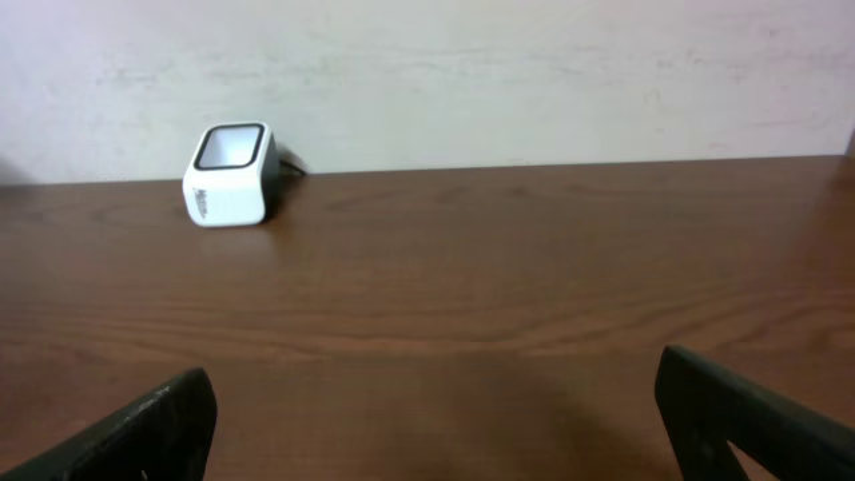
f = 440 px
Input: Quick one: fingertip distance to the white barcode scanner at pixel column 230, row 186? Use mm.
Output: 440 mm
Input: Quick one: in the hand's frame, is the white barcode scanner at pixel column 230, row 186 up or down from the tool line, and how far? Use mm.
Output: 72 mm down
